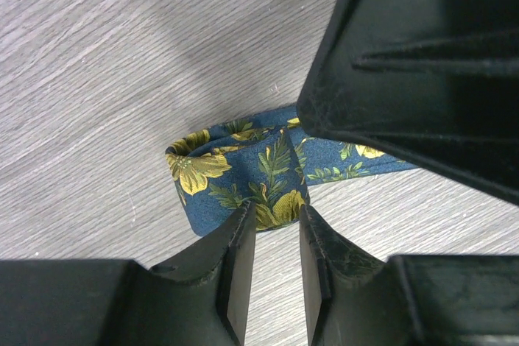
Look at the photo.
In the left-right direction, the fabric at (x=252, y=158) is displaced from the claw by 10 mm to the left.
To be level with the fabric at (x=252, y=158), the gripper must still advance 10 mm.
